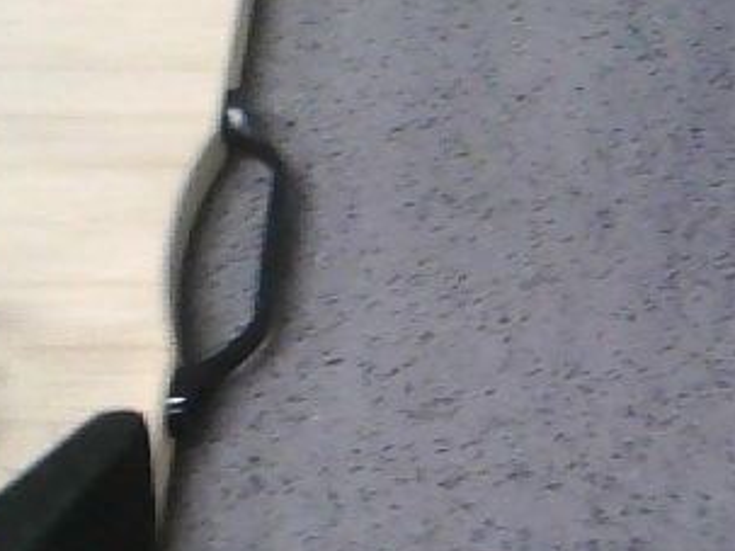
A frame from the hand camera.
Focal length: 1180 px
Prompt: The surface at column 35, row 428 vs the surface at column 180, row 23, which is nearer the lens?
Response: the surface at column 35, row 428

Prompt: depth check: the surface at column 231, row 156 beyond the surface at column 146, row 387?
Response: yes

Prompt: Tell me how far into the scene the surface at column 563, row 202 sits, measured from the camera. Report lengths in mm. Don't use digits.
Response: three hundred fifty-one millimetres

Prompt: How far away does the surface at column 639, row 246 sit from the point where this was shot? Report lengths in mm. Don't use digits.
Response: three hundred thirty-nine millimetres

